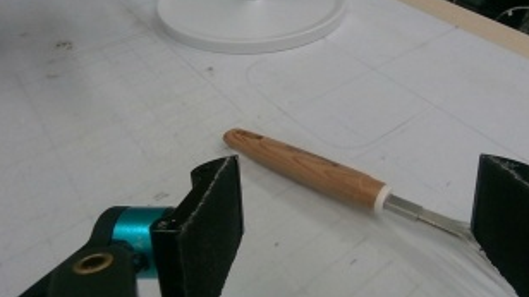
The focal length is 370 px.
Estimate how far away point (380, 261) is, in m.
0.205
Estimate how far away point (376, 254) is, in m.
0.208
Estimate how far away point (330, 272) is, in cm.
20.0
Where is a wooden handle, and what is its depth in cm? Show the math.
Location: (328, 177)
Edge pixels: (299, 183), (311, 152)
Span in pixels = sqrt((311 - 299)^2 + (183 - 152)^2) = 33 px
Physical span: about 2.0 cm
Distance from the camera = focal length * physical span / span in pixels = 370 * 2.0 / 33 = 22.4 cm
